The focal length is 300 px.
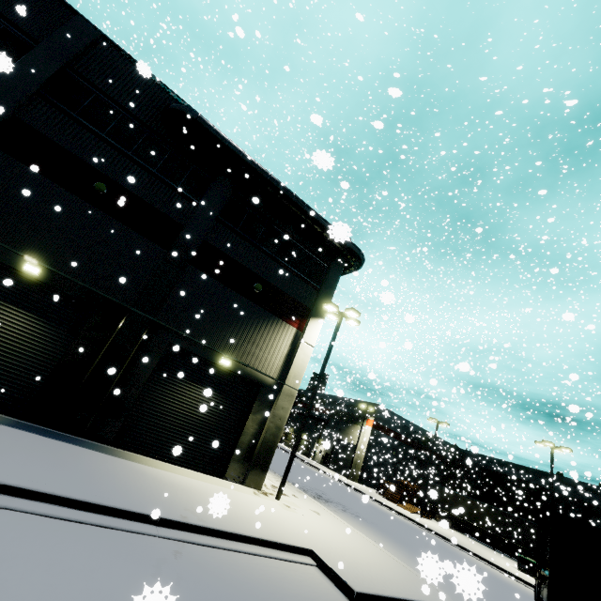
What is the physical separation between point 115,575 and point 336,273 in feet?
52.0

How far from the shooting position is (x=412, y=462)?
155ft

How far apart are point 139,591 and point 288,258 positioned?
14.4 meters

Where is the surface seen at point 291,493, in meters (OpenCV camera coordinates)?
(-0.49, 10.60, 16.50)

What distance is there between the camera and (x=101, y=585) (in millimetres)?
4852

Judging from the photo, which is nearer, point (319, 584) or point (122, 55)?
point (319, 584)

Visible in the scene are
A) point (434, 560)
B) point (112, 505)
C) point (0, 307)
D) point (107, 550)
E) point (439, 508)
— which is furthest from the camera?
point (439, 508)

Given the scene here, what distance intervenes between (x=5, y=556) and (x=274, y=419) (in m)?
11.1

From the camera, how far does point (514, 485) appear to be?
3669 cm

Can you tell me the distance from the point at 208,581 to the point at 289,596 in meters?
2.04

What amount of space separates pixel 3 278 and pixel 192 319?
6643mm

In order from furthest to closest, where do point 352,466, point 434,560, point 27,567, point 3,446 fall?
1. point 352,466
2. point 3,446
3. point 27,567
4. point 434,560

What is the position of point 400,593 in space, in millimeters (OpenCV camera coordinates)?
(2912, 8545, 8750)

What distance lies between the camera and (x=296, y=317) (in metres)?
16.8

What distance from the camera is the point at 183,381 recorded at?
44.4 ft

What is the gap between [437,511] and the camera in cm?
3494

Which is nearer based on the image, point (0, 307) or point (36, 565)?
point (36, 565)

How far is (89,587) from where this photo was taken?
471 centimetres

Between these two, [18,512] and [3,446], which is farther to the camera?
[3,446]

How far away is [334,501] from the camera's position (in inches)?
834

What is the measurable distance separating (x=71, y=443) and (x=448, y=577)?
673 inches

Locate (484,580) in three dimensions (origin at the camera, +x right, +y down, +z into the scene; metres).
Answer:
(9.93, 15.16, 16.25)

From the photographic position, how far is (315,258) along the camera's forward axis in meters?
18.2
